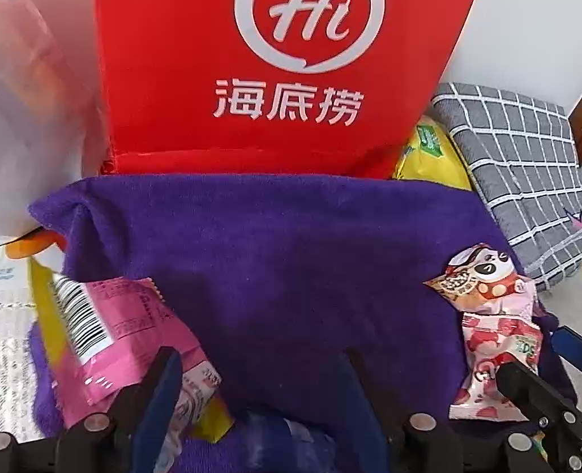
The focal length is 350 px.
How much further away from here is the point at 503,206 than the point at 132,106? Use centimetres. roughly 9.9 cm
Is the point at 225,363 farther from the camera than the point at 499,322, or is it the other way around? the point at 499,322
In the actual world, the point at 180,47 is how far from the point at 347,12? Use centimetres. roughly 9.4 cm
How far into the scene is the point at 347,12, counting from the camera? Use centimetres. roughly 16.5 cm
Give me the depth of the point at 180,47. Use centimetres. roughly 16.0 cm
